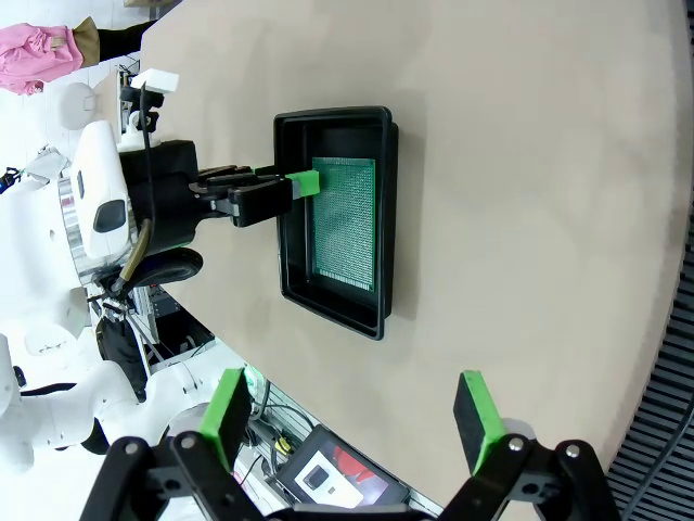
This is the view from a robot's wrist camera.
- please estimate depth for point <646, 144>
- That's 16.7 centimetres.
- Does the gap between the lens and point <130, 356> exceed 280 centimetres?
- no
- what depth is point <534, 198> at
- 23.1 centimetres or so.
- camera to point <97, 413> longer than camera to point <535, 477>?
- yes
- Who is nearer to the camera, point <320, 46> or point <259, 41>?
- Going with point <320, 46>.
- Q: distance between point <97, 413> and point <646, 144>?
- I get 91.7 centimetres.
